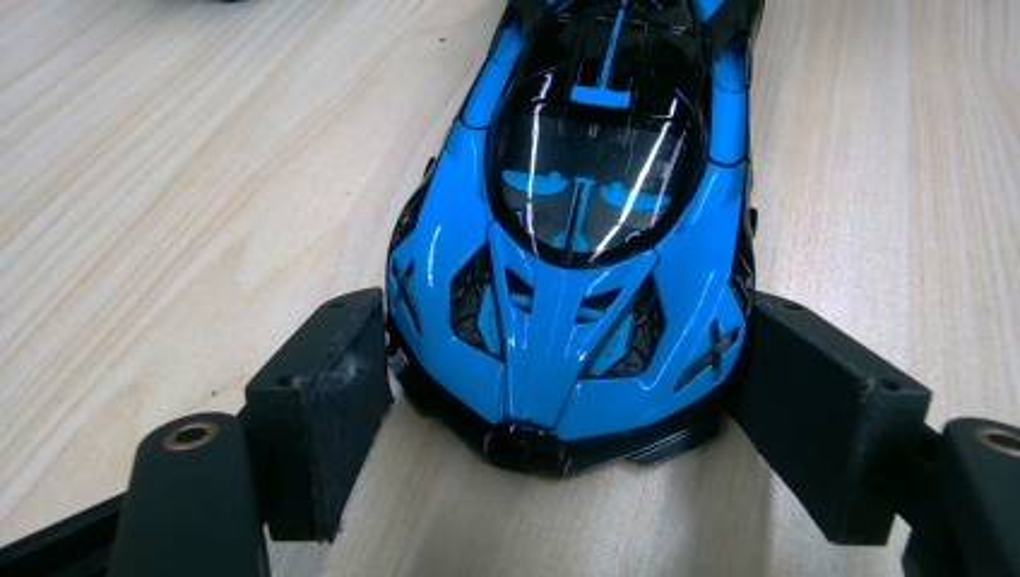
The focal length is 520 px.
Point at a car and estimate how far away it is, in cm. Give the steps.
Position in the image: (571, 256)
Edges: (394, 229), (748, 241)
Size in pixels = √((748 − 394)² + (241 − 229)²) = 354 px
True size ≈ 6.1 cm
Distance = focal length × true size ÷ size in pixels = 520 × 6.1 ÷ 354 = 9.0 cm
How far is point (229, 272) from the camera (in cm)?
12.7
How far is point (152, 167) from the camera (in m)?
0.147
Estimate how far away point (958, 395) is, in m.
0.102
